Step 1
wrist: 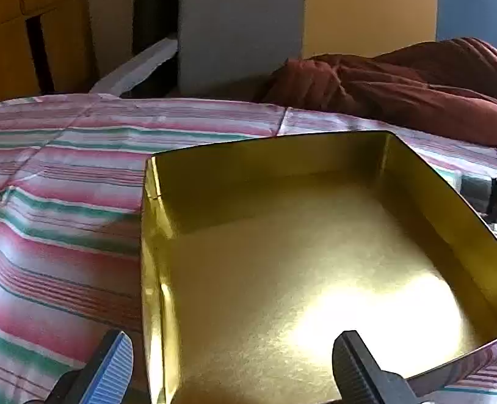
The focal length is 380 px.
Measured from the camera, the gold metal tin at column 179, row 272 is 31.3cm away.
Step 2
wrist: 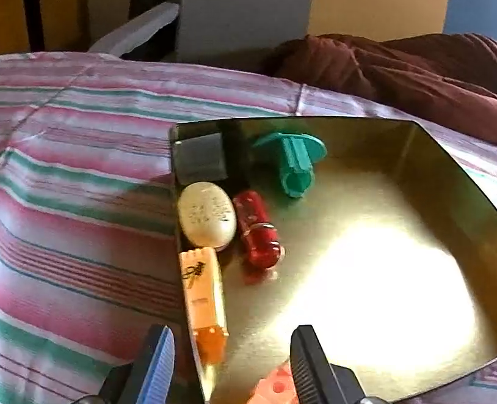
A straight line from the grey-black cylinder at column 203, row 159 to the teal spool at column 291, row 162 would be 7.8cm long.
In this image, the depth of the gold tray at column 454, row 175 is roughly 34.2cm.
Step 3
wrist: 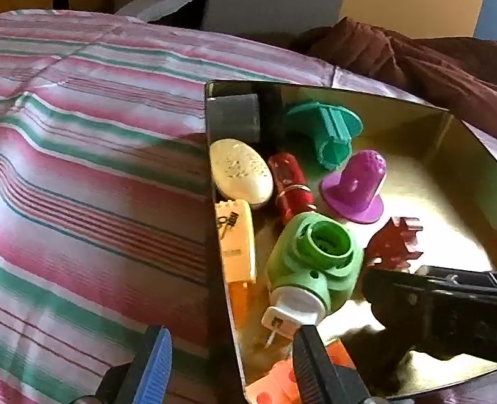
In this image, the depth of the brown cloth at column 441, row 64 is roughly 52.5cm.
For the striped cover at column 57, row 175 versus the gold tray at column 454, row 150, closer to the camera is the striped cover.
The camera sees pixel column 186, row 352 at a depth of 19.2cm.
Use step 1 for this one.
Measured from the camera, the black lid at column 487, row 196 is 35.2cm away.
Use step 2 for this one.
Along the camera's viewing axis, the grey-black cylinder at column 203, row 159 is 33.0cm out.
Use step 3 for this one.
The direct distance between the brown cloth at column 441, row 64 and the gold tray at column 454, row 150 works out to 24.7cm.
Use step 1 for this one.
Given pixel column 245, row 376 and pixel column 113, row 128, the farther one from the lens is pixel column 113, row 128.
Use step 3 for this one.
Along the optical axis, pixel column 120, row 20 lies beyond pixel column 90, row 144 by 25.8cm.
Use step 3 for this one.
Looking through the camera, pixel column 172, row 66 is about 44.6cm away.
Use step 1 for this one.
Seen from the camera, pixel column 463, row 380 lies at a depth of 21.9cm.
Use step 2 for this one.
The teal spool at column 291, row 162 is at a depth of 33.4cm.
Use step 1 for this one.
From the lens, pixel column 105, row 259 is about 32.9cm away.
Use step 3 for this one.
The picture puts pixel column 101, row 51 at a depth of 46.5cm.
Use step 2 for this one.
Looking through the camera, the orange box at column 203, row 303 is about 21.8cm away.
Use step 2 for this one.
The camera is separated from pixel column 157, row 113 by 45.6cm.
